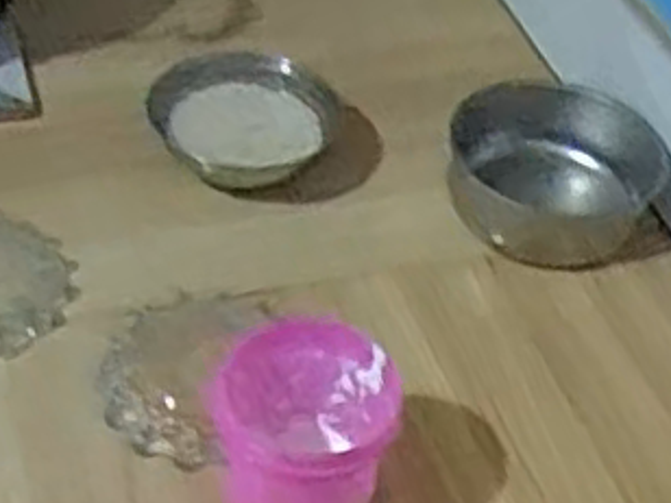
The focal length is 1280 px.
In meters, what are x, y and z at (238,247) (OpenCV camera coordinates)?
(-0.066, -0.003, 0.874)

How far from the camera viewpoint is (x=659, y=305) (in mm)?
891

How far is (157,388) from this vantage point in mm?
748

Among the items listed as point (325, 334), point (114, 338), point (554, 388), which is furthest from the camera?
point (554, 388)

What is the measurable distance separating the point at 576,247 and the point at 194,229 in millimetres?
262

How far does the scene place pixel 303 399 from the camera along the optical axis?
719mm

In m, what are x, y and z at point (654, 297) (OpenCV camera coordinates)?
(0.222, 0.032, 0.889)

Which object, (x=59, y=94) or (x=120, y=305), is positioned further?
(x=59, y=94)

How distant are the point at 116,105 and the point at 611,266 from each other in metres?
0.386

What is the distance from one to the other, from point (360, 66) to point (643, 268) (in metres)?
0.319

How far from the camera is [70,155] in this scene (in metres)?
0.911

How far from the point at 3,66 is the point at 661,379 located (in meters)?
0.535

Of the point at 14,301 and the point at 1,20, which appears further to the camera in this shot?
the point at 1,20

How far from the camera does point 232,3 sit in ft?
3.605

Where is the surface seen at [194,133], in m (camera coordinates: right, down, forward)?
(-0.099, -0.083, 0.907)

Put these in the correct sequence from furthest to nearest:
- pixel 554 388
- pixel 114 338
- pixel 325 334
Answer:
pixel 554 388
pixel 114 338
pixel 325 334

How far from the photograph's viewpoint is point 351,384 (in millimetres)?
706

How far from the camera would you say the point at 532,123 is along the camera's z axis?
954 mm

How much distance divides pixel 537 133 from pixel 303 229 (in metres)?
0.199

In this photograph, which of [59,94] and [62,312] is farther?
[59,94]

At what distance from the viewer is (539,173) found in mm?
958

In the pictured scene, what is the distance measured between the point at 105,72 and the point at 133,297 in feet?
0.760

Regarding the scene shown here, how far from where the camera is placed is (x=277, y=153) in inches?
35.70
